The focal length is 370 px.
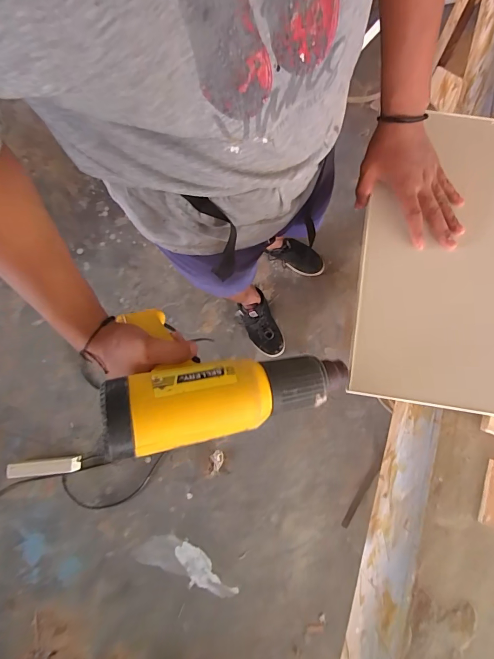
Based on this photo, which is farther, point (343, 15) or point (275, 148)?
point (275, 148)

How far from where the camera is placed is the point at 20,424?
127.1 centimetres

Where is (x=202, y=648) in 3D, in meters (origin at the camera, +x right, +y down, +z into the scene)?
(-0.121, 0.931, 1.135)

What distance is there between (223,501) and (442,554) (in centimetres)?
89.9

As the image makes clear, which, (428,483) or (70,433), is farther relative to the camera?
(70,433)

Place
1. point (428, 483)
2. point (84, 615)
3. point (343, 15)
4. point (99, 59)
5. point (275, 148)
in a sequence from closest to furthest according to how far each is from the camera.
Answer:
point (99, 59), point (343, 15), point (275, 148), point (428, 483), point (84, 615)

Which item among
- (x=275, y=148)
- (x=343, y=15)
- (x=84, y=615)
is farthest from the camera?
(x=84, y=615)

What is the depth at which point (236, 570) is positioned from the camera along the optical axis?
1153mm

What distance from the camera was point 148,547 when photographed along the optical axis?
1.18m

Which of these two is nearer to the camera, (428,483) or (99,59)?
(99,59)

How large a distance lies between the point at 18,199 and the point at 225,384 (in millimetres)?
264

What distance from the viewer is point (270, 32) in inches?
9.00

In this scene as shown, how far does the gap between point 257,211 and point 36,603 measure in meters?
1.34

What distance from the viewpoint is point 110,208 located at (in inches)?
55.06

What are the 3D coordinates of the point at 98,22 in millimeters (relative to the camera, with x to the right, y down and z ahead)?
(-72, -152, 181)

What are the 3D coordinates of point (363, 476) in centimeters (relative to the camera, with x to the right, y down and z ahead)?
(37.6, 46.4, 116.4)

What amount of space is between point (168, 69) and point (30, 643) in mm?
1545

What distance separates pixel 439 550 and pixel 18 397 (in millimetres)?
1317

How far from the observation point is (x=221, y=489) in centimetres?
120.3

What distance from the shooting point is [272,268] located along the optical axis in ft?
4.33

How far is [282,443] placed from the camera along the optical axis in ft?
4.04

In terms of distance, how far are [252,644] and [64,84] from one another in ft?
4.60

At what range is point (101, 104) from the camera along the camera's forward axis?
0.762ft
